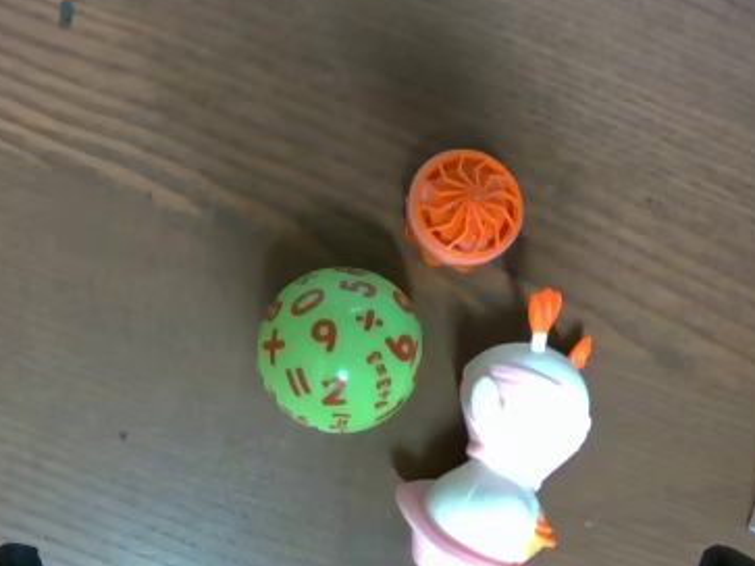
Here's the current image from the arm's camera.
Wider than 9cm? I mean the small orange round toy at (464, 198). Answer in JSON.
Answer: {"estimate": false}
